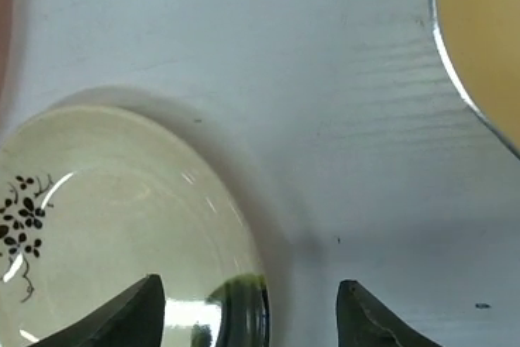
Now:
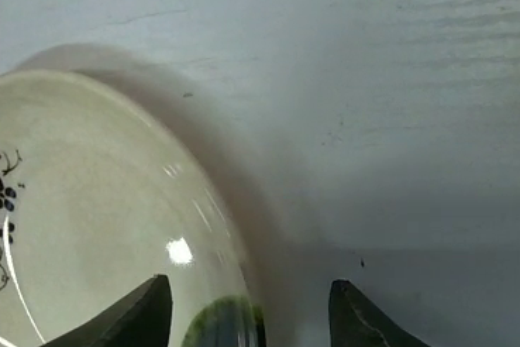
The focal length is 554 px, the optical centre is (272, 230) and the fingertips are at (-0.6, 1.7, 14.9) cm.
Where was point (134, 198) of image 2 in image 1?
[154, 206]
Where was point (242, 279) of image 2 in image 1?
[248, 261]
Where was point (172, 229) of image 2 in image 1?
[187, 227]
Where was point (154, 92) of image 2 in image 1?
[172, 120]
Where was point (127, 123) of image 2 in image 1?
[151, 144]
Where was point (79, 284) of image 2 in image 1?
[101, 287]
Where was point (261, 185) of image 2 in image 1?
[259, 186]
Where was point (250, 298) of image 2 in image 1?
[256, 275]
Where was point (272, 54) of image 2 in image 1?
[263, 87]
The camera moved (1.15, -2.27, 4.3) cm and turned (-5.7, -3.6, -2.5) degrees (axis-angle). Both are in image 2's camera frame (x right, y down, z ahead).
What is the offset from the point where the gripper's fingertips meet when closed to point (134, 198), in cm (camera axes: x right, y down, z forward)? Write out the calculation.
Same point in image 1: (154, 206)
Lens distortion: small
With the camera's turn undone = (154, 206) rotated by (5.7, 3.6, 2.5) degrees = (191, 147)
Shift in x = 191 - 134 = 57 px
Pixels from centre = 191 - 272 = -81 px
Depth = (focal length · move right - pixels from centre · move ahead) / shift = (554 · 1.15 - (-81) · 4.3) / 57 = (637.1 - (-348.3)) / 57 = 985.4 / 57 = 17.3 cm
Right of the camera = (x - centre x) · depth / focal length = (134 - 272) · 17.3 / 554 = -4.3 cm
Down from the camera = (y - centre y) · depth / focal length = (198 - 230) · 17.3 / 554 = -1.0 cm
Offset = (right, down, depth) - fingertips = (-4.3, -1.0, 17.3) - (-0.6, 1.7, 14.9) = (-3.7, -2.7, 2.4) cm
Between the fingers? no
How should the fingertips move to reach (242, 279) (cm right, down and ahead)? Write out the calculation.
Same point in image 1: (248, 261)
Lens distortion: small
With the camera's turn undone = (248, 261) rotated by (5.7, 3.6, 2.5) degrees = (283, 206)
Shift in y = 206 - 279 = -73 px
Pixels from centre = 206 - 230 = -24 px
Depth = (focal length · move down - pixels from centre · move ahead) / shift = (554 · (-2.27) - (-24) · 4.3) / (-73) = (-1257.58 - (-103.2)) / (-73) = -1154.38 / (-73) = 15.8 cm
Right of the camera = (x - centre x) · depth / focal length = (242 - 272) · 15.8 / 554 = -0.9 cm
Down from the camera = (y - centre y) · depth / focal length = (279 - 230) · 15.8 / 554 = 1.4 cm
Offset = (right, down, depth) - fingertips = (-0.9, 1.4, 15.8) - (-0.6, 1.7, 14.9) = (-0.3, -0.3, 0.9) cm
Between the fingers? maybe
